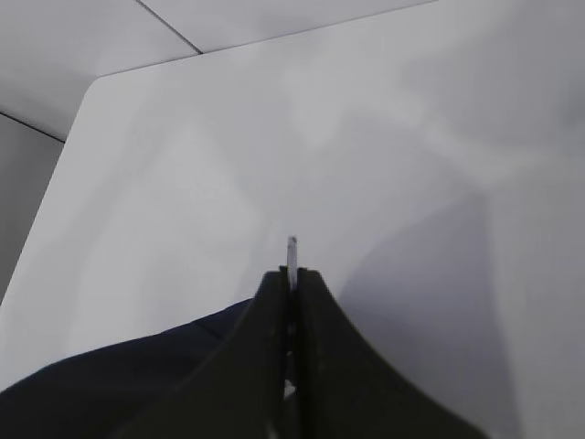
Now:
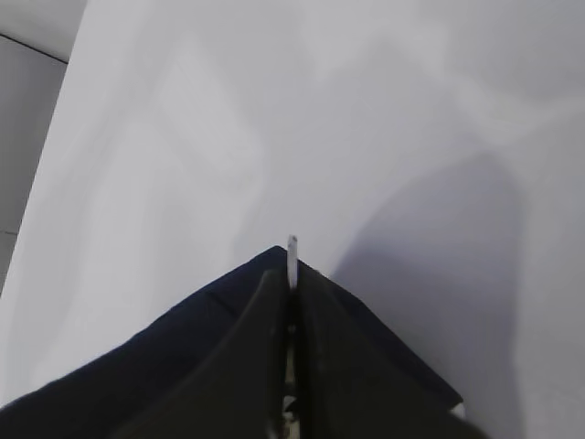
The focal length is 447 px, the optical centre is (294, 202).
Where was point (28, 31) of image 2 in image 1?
[29, 111]
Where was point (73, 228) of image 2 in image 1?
[67, 298]
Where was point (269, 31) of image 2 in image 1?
[266, 119]
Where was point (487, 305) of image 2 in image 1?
[472, 363]
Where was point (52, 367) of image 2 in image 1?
out of view
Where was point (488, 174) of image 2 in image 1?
[465, 244]
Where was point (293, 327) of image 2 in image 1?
on the gripper
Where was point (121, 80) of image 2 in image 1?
[124, 159]
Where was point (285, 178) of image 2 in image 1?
[282, 248]
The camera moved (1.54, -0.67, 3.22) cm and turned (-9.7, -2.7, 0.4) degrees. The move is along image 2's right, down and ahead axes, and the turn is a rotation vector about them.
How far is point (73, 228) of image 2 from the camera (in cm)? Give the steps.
In image 1: (67, 298)
Lens distortion: small
Corrected for the turn = (67, 298) rotated by (9.7, 2.7, -0.4) degrees = (98, 221)
Shift in x = 98 - 73 = 25 px
Pixels from centre = 98 - 294 = -196 px
Depth = (focal length · move right - pixels from centre · move ahead) / shift = (447 · 1.54 - (-196) · 3.22) / 25 = (688.38 - (-631.12)) / 25 = 1319.5 / 25 = 52.8 cm
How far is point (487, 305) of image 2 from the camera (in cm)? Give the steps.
In image 1: (472, 363)
Lens distortion: small
Corrected for the turn = (472, 363) rotated by (9.7, 2.7, -0.4) degrees = (489, 283)
Shift in y = 283 - 305 = -22 px
Pixels from centre = 283 - 202 = 81 px
Depth = (focal length · move down - pixels from centre · move ahead) / shift = (447 · (-0.67) - 81 · 3.22) / (-22) = (-299.49 - 260.82) / (-22) = -560.31 / (-22) = 25.5 cm
